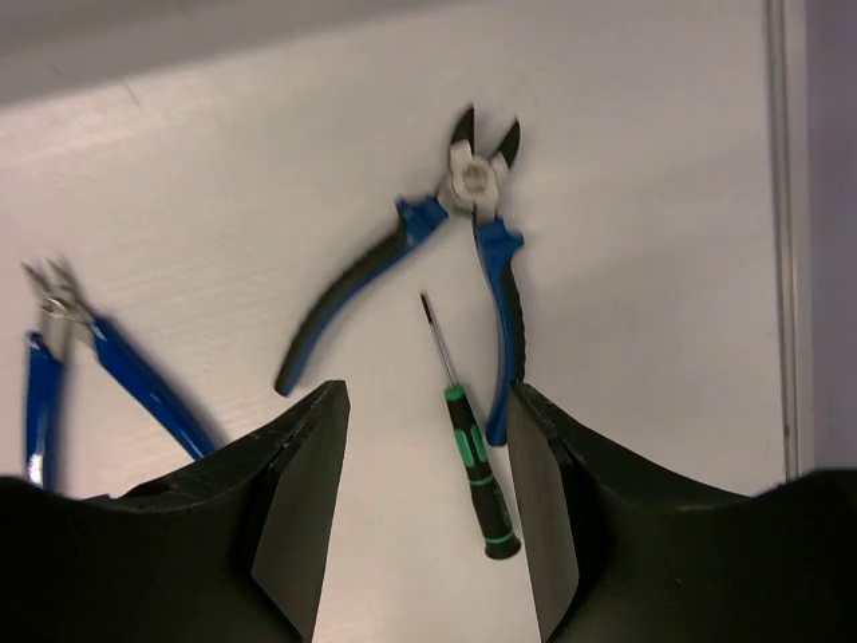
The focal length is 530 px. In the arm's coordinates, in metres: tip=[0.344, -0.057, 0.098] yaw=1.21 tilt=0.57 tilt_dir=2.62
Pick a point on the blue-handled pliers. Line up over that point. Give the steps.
Blue-handled pliers: pixel (469, 193)
Where the gripper would land: (405, 303)
Error right in the image ≈ 0.026 m
Error up in the image ≈ 0.049 m
Image right, in the arm's axes = (cos(yaw), sin(yaw)) = (cos(1.21), sin(1.21)) = (0.353, 0.936)
Image up, in the arm's axes = (-sin(yaw), cos(yaw)) = (-0.936, 0.353)
Move = error right * image right + error up * image up = 0.026 * (0.353, 0.936) + 0.049 * (-0.936, 0.353) = (-0.037, 0.042) m
Target = tip + move = (0.344, -0.057) + (-0.037, 0.042) = (0.307, -0.015) m
Length of the move = sqrt((-0.037)^2 + 0.042^2) = 0.056 m
Lined up before the move (within 0.02 m)? 0.056 >= 0.02, so no
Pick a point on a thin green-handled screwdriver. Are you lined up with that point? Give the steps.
Thin green-handled screwdriver: pixel (501, 541)
Where the gripper would land: (405, 303)
Error right in the image ≈ 0.046 m
Error up in the image ≈ -0.124 m
Image right, in the arm's axes = (cos(yaw), sin(yaw)) = (cos(1.21), sin(1.21)) = (0.353, 0.936)
Image up, in the arm's axes = (-sin(yaw), cos(yaw)) = (-0.936, 0.353)
Move = error right * image right + error up * image up = 0.046 * (0.353, 0.936) + (-0.124) * (-0.936, 0.353) = (0.132, -0.001) m
Target = tip + move = (0.344, -0.057) + (0.132, -0.001) = (0.476, -0.058) m
Length of the move = sqrt(0.132^2 + (-0.001)^2) = 0.132 m
Lined up (within 0.02 m)? 0.132 >= 0.02, so no
